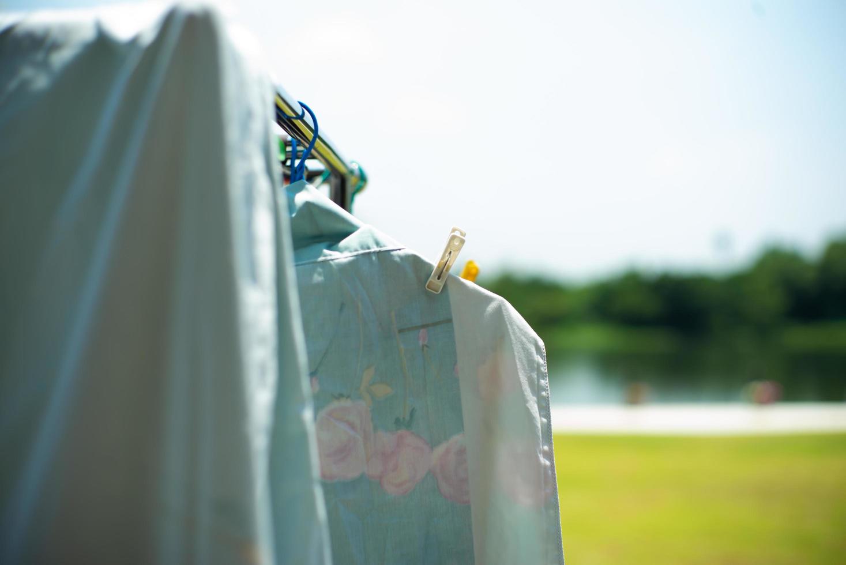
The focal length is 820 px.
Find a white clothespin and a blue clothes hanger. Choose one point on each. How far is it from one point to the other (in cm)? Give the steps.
White clothespin: pixel (446, 260), depth ≈ 76.3 cm
Blue clothes hanger: pixel (306, 153), depth ≈ 83.0 cm
Difference in the image plane ≈ 17.8 cm
Depth difference = 83.0 − 76.3 = 6.7 cm
Straight-line distance = √(difference in the image plane² + depth difference²) = √(17.8² + 6.7²) = 19.0 cm
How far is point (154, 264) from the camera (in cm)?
56.2
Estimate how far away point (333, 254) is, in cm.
77.7
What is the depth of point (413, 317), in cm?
78.1
